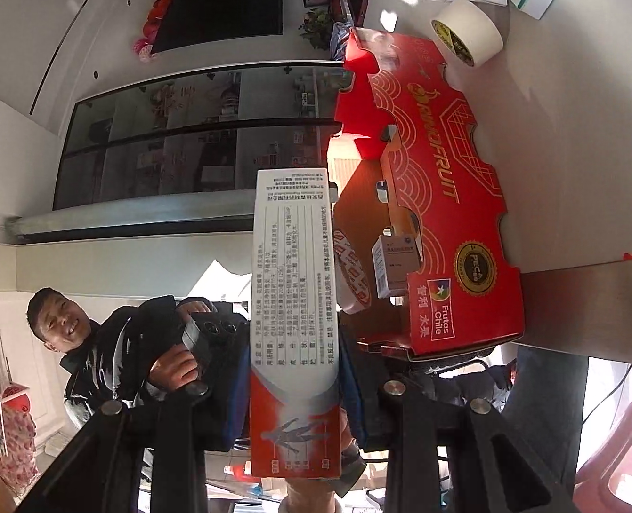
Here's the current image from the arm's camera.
Input: Estimate how far from the lens the long white-and-red medicine box at x=294, y=316 is. In millimetres, please. Number only.
Output: 110
Input: Need to know the nearer one: pixel x=279, y=91 or pixel x=455, y=75.
Output: pixel x=455, y=75
Input: Has pixel x=309, y=376 got more than 200 mm of space between it and the camera?
Output: No.
